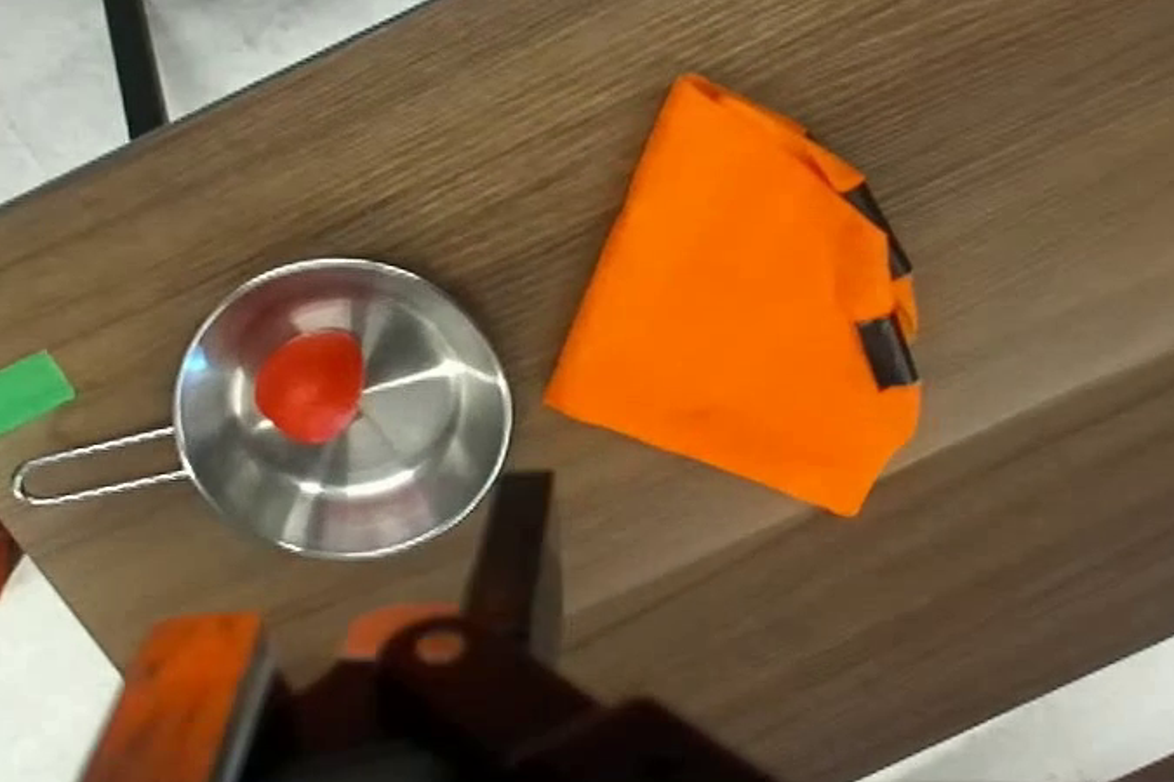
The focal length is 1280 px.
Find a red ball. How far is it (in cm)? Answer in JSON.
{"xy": [313, 386], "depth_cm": 51.8}
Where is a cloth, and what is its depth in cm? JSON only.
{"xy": [736, 308], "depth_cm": 56.4}
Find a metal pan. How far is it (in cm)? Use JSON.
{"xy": [440, 445], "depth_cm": 57.1}
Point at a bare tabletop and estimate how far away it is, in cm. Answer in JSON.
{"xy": [1098, 98], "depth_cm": 56.0}
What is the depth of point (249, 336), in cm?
52.7
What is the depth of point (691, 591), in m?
0.628
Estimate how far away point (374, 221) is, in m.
0.530
